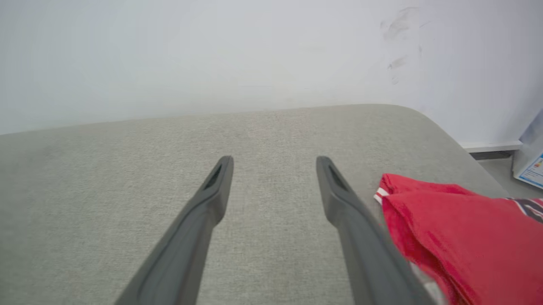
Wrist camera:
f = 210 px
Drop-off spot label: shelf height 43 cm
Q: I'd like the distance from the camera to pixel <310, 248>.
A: around 0.195 m
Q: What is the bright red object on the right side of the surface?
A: A piece of red fabric
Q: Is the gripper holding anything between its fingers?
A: No, the space between them is empty.
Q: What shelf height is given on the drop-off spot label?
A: The shelf height given is 43 cm.
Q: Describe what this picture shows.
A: Two dark gripper fingers reach over a grey-beige surface against a white wall, with a crumpled red cloth on the right.
